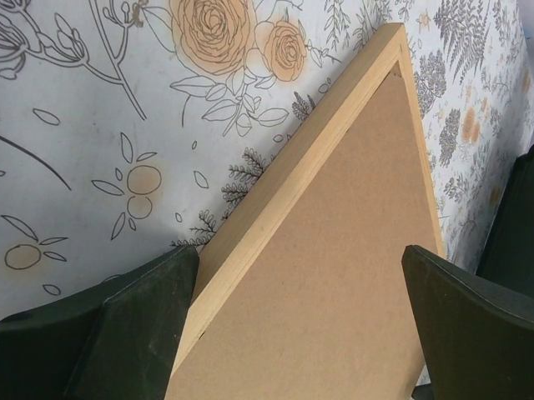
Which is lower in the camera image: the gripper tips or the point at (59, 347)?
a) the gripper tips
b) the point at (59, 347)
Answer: b
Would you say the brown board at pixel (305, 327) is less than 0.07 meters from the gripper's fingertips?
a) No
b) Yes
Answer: a
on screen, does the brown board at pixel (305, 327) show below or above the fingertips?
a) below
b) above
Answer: a
